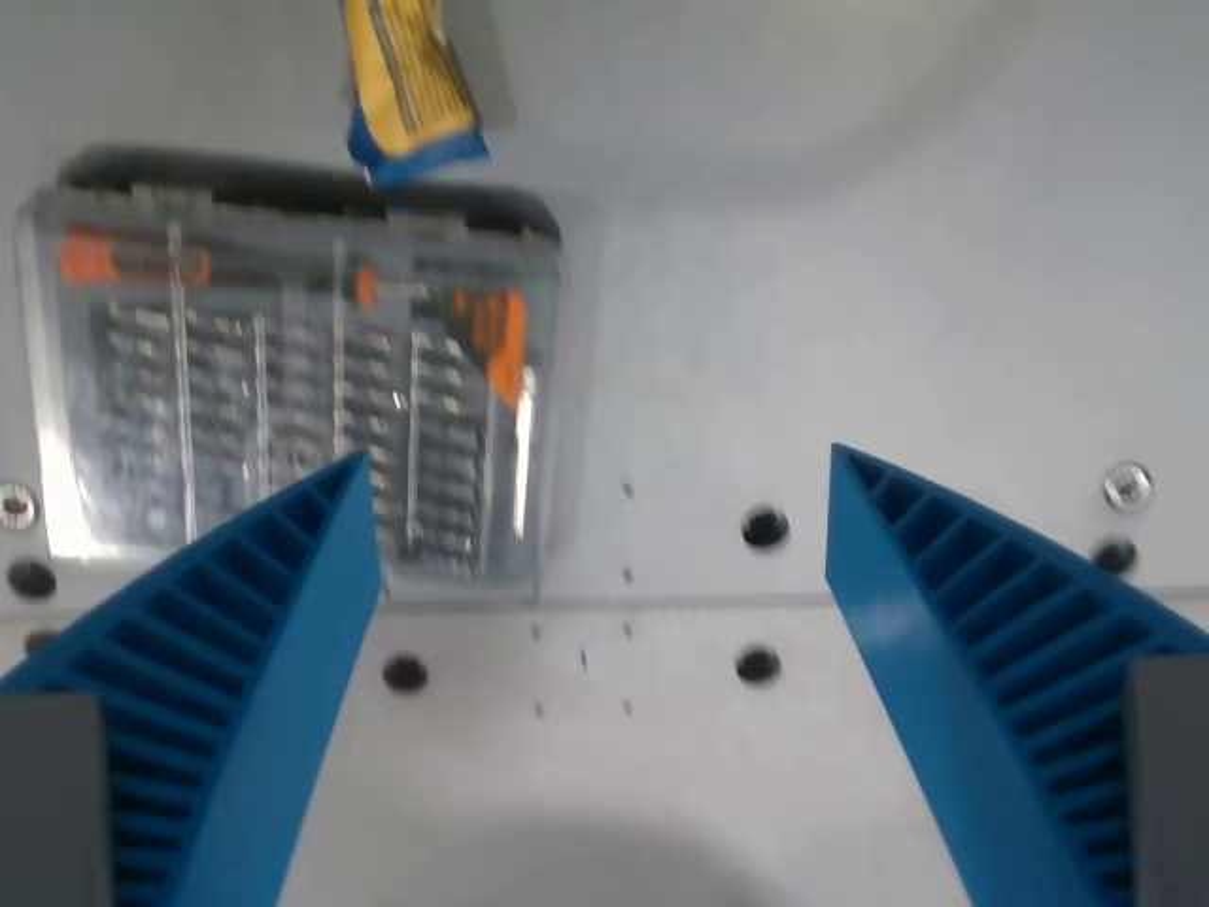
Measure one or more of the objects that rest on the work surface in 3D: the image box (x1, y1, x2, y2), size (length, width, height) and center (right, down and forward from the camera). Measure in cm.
1. clear plastic toolbox: [19, 187, 559, 591]; [16.9, 12.7, 2.3]; [-10.5, -2.0, 39.1] cm

